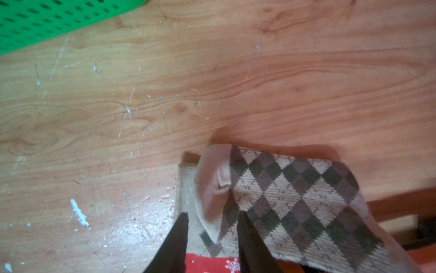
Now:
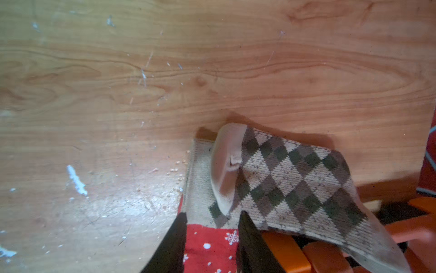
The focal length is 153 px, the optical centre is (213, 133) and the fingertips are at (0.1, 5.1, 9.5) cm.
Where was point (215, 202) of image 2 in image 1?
[205, 229]
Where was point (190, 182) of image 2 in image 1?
[179, 208]
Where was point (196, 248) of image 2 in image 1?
out of view
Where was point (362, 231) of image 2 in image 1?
[377, 261]
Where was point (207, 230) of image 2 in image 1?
[204, 259]
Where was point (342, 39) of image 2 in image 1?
[326, 40]
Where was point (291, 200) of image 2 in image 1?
[288, 224]
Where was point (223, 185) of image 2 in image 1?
[209, 211]
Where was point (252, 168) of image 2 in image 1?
[243, 189]
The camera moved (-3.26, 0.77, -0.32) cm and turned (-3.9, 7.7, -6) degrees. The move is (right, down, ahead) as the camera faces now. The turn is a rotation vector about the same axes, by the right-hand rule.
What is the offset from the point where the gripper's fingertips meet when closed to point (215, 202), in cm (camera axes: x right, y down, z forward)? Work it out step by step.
Match in image 1: (205, 229)
Lens distortion: small
Corrected for the turn = (205, 229) rotated by (3.9, -7.7, 6) degrees = (176, 214)
Disparity in x = 176 - 215 = -39 px
Pixels from centre = 176 - 213 = -37 px
Depth = (focal length × move right - pixels from centre × move ahead) / disparity = (153 × (-3.26) - (-37) × (-0.32)) / (-39) = (-498.78 - 11.84) / (-39) = -510.62 / (-39) = 13.1 cm
Right of the camera ≈ 0.2 cm
Down from the camera ≈ 5.5 cm
Offset = (right, down, depth) - fingertips = (0.2, 5.5, 13.1) - (0.1, 5.1, 9.5) = (0.1, 0.4, 3.6) cm
Between the fingers? no
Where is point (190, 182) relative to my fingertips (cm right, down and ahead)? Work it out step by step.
Match in image 1: (179, 208)
Lens distortion: small
Corrected for the turn = (179, 208) rotated by (3.9, -7.7, 6) degrees = (151, 193)
Disparity in x = 151 - 190 = -39 px
Pixels from centre = 151 - 213 = -62 px
Depth = (focal length × move right - pixels from centre × move ahead) / disparity = (153 × (-3.26) - (-62) × (-0.32)) / (-39) = (-498.78 - 19.84) / (-39) = -518.62 / (-39) = 13.3 cm
Right of the camera ≈ -2.0 cm
Down from the camera ≈ 3.9 cm
Offset = (right, down, depth) - fingertips = (-2.0, 3.9, 13.3) - (0.1, 5.1, 9.5) = (-2.1, -1.2, 3.8) cm
Between the fingers? no
